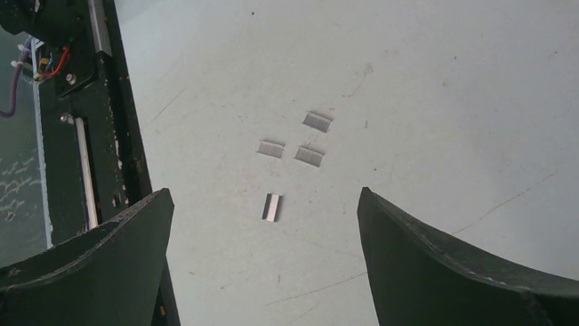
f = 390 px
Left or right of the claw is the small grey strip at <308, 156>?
Right
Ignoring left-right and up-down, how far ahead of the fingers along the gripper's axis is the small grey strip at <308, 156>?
15 cm
